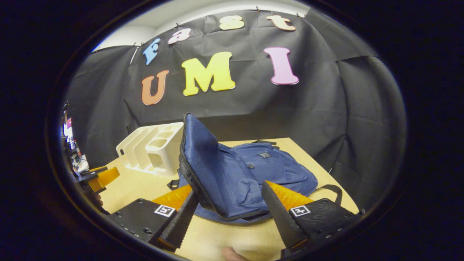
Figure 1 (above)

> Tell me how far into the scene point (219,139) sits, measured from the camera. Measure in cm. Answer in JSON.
{"value_cm": 74.8}
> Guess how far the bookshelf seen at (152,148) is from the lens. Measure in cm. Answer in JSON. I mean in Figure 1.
{"value_cm": 36.7}
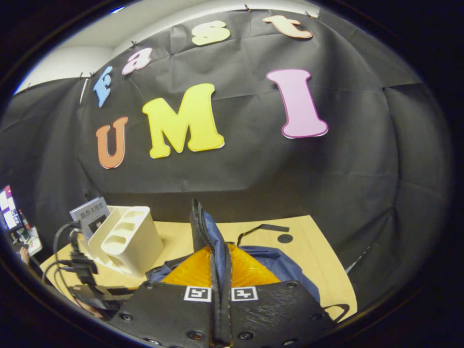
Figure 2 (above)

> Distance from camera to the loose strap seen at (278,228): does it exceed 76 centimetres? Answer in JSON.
{"value": false}
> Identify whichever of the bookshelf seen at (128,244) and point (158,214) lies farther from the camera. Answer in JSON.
{"value": "point (158,214)"}
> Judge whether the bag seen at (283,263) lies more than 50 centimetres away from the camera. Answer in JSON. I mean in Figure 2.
{"value": false}
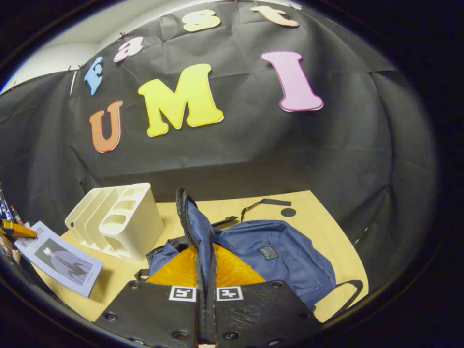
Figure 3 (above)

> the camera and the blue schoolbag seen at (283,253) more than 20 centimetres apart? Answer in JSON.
{"value": true}
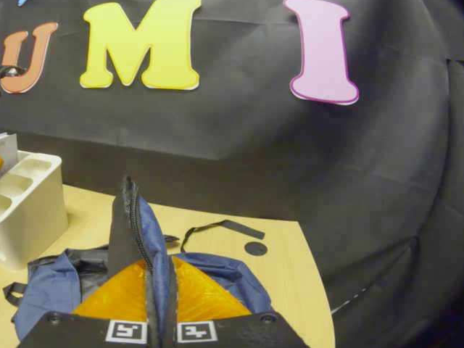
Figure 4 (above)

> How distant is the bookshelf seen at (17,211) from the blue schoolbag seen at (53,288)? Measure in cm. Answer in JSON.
{"value_cm": 15.3}
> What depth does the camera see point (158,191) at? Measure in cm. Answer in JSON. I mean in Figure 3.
{"value_cm": 68.2}
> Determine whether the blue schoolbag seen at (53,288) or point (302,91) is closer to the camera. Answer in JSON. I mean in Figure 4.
{"value": "blue schoolbag seen at (53,288)"}
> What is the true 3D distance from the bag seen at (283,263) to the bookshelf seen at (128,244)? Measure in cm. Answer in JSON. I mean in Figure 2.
{"value_cm": 39.1}
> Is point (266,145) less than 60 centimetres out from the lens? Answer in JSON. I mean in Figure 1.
{"value": true}
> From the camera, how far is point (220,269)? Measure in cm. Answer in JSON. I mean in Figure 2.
{"value_cm": 9.2}
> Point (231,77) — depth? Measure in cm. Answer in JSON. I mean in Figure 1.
{"value_cm": 59.0}
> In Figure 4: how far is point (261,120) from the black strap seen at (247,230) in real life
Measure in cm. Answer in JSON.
{"value_cm": 29.8}
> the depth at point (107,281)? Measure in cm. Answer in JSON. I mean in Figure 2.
{"value_cm": 25.8}
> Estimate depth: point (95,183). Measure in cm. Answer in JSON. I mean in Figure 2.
{"value_cm": 77.6}
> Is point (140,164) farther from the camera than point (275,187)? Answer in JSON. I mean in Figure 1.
{"value": true}
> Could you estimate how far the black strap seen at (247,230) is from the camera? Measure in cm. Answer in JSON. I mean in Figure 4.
{"value_cm": 58.7}
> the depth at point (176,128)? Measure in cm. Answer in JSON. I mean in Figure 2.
{"value_cm": 58.8}
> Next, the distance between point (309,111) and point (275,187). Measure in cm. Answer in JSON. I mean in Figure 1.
{"value_cm": 64.3}
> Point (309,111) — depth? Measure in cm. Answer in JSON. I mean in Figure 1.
{"value_cm": 55.4}
